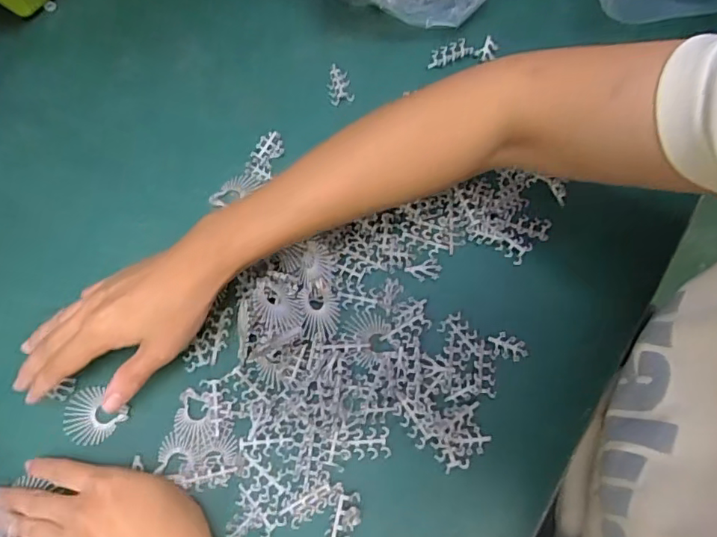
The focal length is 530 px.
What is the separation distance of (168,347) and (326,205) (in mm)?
134

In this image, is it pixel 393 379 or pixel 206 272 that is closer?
pixel 206 272

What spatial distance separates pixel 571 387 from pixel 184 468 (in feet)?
0.91

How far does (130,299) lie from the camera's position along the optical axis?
0.32 meters

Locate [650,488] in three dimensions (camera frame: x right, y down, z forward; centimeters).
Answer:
(14.0, 10.6, 26.0)

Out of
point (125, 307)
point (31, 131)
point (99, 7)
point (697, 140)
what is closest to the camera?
point (697, 140)

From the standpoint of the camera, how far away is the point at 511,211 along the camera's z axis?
16.58 inches

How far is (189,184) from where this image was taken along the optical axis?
0.45 m

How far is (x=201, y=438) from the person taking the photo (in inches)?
14.80

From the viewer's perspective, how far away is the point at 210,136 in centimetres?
46.4

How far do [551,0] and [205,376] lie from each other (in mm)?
447

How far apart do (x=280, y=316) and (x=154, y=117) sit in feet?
0.74

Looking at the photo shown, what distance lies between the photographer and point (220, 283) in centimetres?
33.3

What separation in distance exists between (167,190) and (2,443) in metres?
0.22

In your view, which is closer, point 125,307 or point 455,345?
point 125,307

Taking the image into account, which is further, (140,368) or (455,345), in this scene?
(455,345)

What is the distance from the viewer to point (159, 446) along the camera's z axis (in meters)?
0.38

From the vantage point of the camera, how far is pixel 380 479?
365 millimetres

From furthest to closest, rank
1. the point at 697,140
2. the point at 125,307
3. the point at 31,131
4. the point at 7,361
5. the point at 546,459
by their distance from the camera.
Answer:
the point at 31,131
the point at 7,361
the point at 546,459
the point at 125,307
the point at 697,140

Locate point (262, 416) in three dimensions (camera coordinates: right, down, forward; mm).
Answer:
(-68, 104, 376)

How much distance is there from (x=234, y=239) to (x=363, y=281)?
0.390ft

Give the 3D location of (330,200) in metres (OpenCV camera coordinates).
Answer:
(-0.017, -0.042, 0.329)

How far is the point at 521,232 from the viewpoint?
1.370 ft
